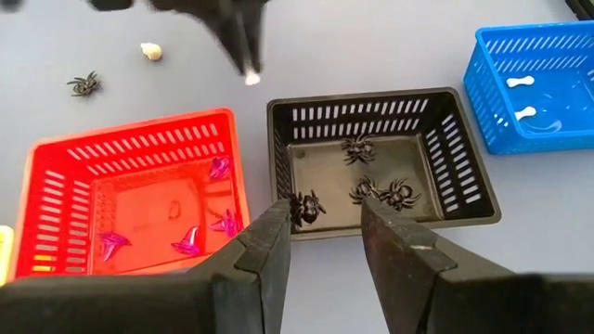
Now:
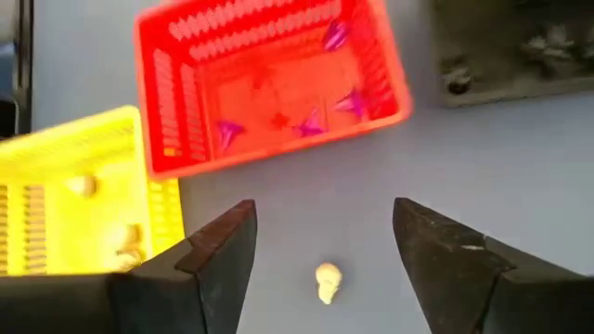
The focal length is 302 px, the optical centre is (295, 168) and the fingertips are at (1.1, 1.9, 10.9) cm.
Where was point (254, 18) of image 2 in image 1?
[151, 148]
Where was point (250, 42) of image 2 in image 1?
[147, 164]
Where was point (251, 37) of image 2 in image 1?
[148, 161]
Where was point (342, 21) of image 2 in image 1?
[224, 157]
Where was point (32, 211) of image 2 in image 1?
out of view
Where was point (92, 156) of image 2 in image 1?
out of view
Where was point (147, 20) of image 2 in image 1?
[46, 144]
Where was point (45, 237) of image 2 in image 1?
out of view
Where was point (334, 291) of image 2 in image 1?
out of view
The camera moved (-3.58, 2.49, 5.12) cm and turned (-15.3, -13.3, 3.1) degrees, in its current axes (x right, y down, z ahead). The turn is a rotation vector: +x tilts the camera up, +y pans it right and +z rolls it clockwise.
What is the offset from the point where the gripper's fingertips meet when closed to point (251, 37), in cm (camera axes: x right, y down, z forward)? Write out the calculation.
Match in image 1: (148, 161)
Lens distortion: small
Corrected for the turn = (148, 161) rotated by (15.3, 13.3, -3.1) degrees = (221, 87)
Parallax in y = 87 − 37 = 50 px
Pixels from centre = 87 − 168 = -81 px
Depth = (focal length × move down − pixels from centre × move ahead) ÷ parallax = (302 × 2.49 − (-81) × 5.12) ÷ 50 = (751.98 − (-414.72)) ÷ 50 = 1166.7 ÷ 50 = 23.3 cm
Right of the camera = (x − centre x) × depth ÷ focal length = (251 − 295) × 23.3 ÷ 302 = -3.4 cm
Down from the camera = (y − centre y) × depth ÷ focal length = (37 − 168) × 23.3 ÷ 302 = -10.1 cm
From the fingertips = (right, down, depth) − fingertips = (-3.4, -10.1, 23.3) − (1.1, 1.9, 10.9) = (-4.5, -12.0, 12.4) cm
Would closing now pinch that exact spot? no
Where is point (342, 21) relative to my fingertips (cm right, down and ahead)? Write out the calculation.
Match in image 1: (224, 157)
Lens distortion: small
Corrected for the turn = (224, 157) rotated by (15.3, 13.3, -3.1) degrees = (291, 77)
Parallax in y = 77 − 21 = 56 px
Pixels from centre = 77 − 168 = -91 px
Depth = (focal length × move down − pixels from centre × move ahead) ÷ parallax = (302 × 2.49 − (-91) × 5.12) ÷ 56 = (751.98 − (-465.92)) ÷ 56 = 1217.9 ÷ 56 = 21.7 cm
Right of the camera = (x − centre x) × depth ÷ focal length = (342 − 295) × 21.7 ÷ 302 = 3.4 cm
Down from the camera = (y − centre y) × depth ÷ focal length = (21 − 168) × 21.7 ÷ 302 = -10.6 cm
From the fingertips = (right, down, depth) − fingertips = (3.4, -10.6, 21.7) − (1.1, 1.9, 10.9) = (2.3, -12.5, 10.8) cm
Would closing now pinch that exact spot? no
